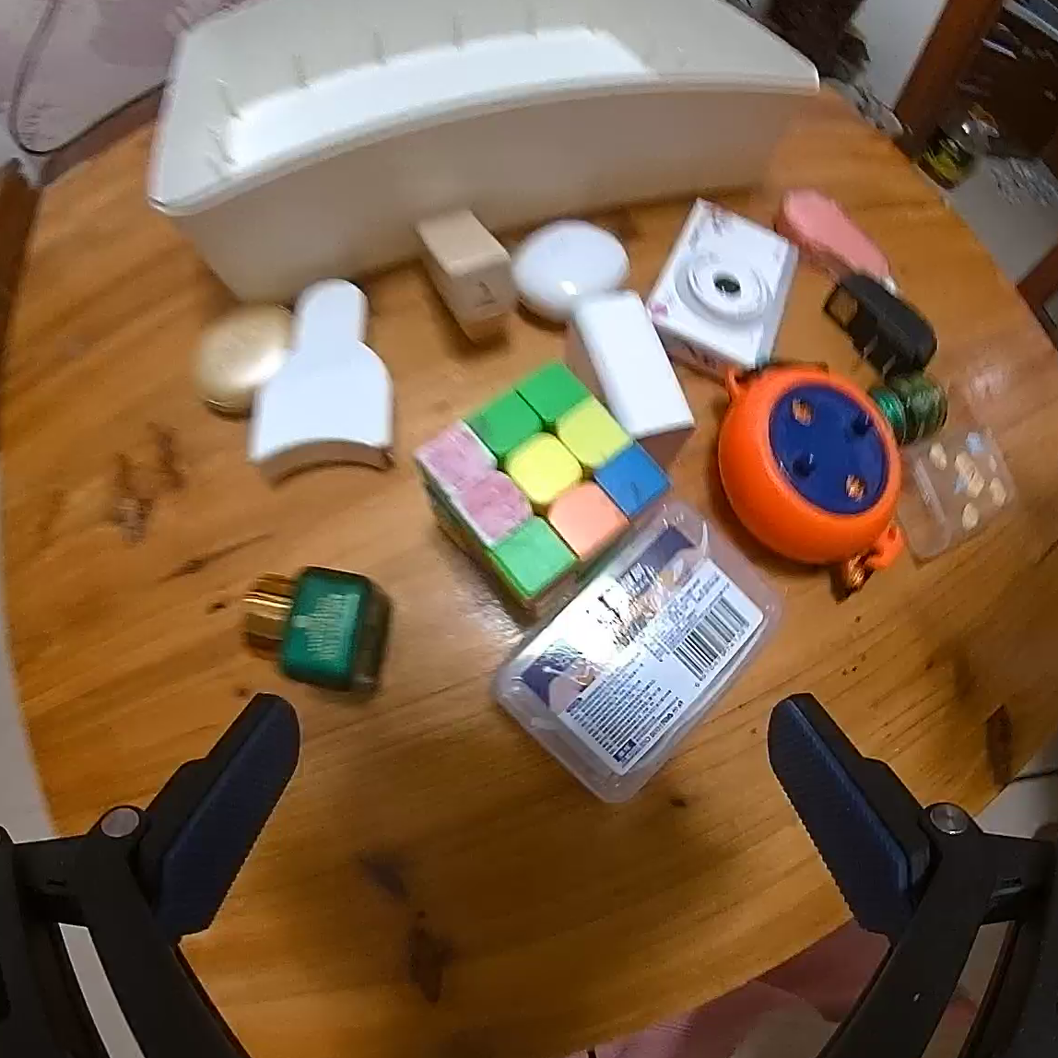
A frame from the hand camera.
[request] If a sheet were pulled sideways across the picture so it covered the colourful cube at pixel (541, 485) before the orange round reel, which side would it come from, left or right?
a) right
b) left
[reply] b)
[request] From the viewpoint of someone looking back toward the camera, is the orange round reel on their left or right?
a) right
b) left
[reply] b)
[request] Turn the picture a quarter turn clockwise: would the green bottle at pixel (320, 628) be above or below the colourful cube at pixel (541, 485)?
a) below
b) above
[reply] b)
